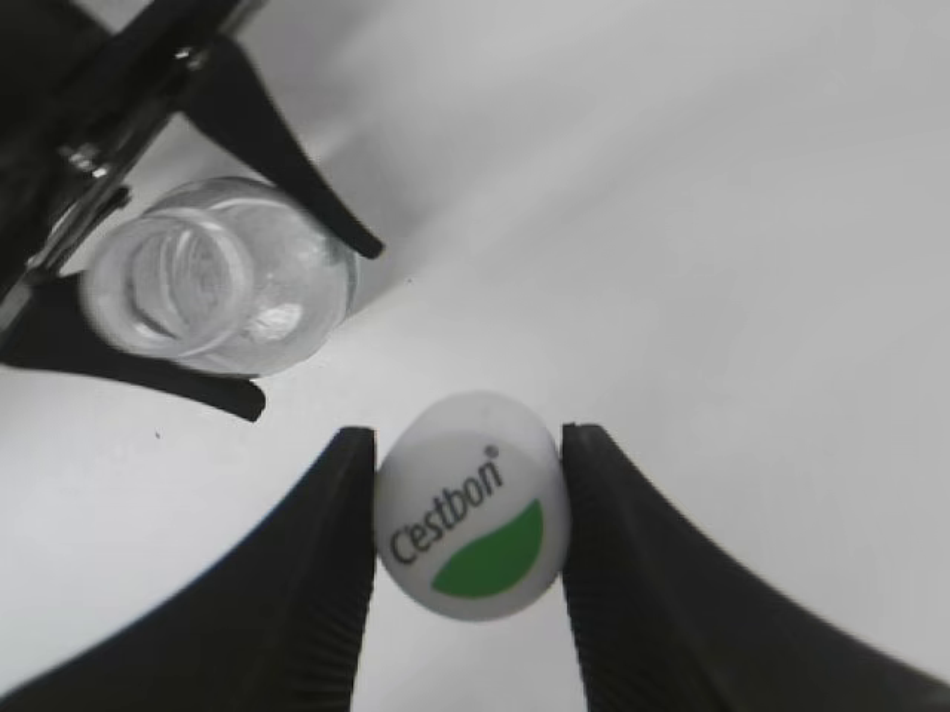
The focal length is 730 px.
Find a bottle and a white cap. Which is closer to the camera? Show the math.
Bottle: at (223, 289), depth ≈ 15.2 cm
White cap: at (472, 506), depth ≈ 10.6 cm
Comparison: 10.6 < 15.2
Closer: white cap
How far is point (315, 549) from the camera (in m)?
0.082
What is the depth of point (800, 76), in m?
0.332
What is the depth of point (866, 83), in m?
0.335
